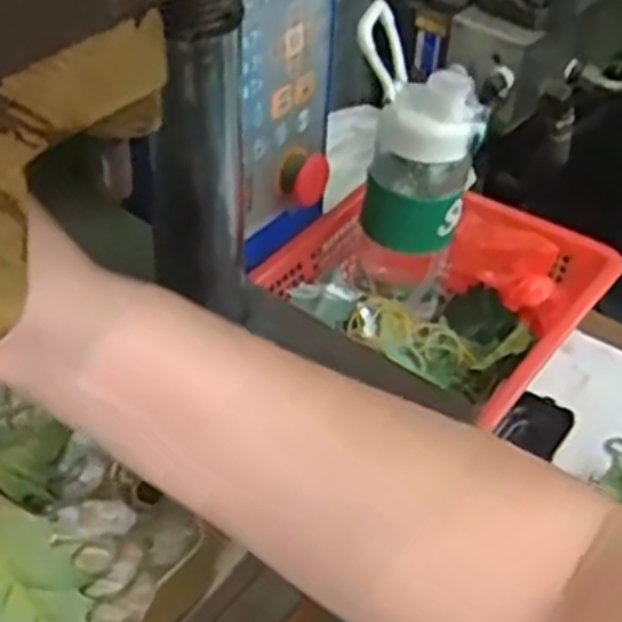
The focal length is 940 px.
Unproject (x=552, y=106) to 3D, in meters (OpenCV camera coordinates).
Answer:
(0.308, -0.259, 1.235)

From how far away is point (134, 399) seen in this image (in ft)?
0.98

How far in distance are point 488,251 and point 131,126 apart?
0.52 metres

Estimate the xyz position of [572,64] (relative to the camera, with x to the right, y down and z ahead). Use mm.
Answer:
(334, -313, 1245)

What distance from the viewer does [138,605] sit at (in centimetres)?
34.9

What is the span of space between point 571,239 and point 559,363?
10.7 centimetres

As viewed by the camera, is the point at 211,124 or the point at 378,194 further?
the point at 378,194

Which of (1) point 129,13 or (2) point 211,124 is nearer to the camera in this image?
(1) point 129,13

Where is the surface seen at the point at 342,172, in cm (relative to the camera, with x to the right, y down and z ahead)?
(4.1, -18.4, 127.5)

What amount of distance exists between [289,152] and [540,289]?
0.23 m

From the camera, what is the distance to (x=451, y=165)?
70.6 cm

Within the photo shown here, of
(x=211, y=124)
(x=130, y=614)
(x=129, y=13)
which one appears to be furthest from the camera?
(x=211, y=124)

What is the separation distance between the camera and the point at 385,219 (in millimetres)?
741

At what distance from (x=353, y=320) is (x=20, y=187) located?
0.54 meters

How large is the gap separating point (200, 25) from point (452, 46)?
864 millimetres

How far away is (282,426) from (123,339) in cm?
5.9

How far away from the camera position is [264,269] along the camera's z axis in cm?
76.9

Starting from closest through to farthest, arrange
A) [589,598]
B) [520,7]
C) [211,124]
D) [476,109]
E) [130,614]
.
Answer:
[589,598], [130,614], [211,124], [476,109], [520,7]

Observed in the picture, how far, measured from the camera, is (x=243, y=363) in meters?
0.30

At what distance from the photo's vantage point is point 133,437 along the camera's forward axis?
303 millimetres

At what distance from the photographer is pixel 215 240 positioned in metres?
0.51

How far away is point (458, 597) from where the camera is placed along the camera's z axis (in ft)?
1.02

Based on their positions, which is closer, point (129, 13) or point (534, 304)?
point (129, 13)
